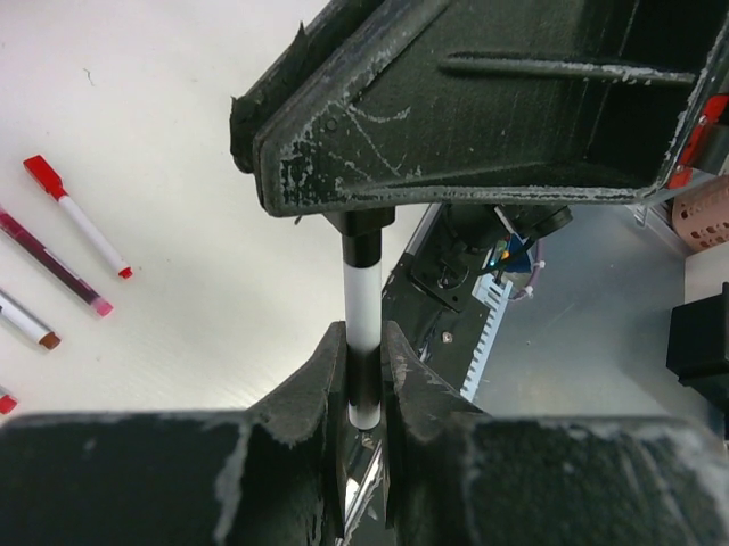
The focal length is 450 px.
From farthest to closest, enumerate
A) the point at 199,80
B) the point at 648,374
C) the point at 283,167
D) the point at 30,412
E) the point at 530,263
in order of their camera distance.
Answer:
the point at 648,374 → the point at 530,263 → the point at 199,80 → the point at 30,412 → the point at 283,167

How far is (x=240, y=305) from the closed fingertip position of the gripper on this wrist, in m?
0.23

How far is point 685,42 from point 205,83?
413mm

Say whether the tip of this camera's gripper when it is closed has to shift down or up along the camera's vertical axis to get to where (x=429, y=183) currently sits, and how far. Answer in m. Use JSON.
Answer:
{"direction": "up", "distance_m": 0.035}

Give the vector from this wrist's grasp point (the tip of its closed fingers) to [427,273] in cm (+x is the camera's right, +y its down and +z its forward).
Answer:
(5.7, -1.8, 28.8)

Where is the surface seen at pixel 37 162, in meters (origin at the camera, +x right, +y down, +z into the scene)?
(-0.235, -0.078, 0.309)

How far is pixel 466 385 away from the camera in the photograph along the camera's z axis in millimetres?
422

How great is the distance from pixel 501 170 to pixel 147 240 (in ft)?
1.04

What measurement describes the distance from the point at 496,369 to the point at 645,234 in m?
0.40

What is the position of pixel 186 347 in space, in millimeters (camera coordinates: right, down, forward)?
(-136, 55, 324)

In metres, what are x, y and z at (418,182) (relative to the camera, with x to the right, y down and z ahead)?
(0.008, -0.016, 0.078)

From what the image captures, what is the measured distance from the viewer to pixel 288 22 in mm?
482

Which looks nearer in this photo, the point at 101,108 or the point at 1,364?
the point at 1,364

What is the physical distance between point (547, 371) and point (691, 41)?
0.45 m

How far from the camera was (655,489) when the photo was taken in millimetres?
31

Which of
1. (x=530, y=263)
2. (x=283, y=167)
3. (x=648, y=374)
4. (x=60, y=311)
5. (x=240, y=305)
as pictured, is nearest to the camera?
(x=283, y=167)

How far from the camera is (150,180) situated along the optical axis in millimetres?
354

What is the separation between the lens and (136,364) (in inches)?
12.02

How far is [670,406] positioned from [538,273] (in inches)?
9.91

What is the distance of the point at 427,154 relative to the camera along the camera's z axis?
76 millimetres

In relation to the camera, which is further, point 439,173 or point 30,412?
point 30,412

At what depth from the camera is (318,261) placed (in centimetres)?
39.9

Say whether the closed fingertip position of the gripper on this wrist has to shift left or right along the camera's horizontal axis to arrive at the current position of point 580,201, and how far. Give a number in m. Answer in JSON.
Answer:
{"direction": "right", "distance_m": 0.045}

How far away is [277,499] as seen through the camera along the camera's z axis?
0.160 ft

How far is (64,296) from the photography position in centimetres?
29.9

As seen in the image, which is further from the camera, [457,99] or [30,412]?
[30,412]
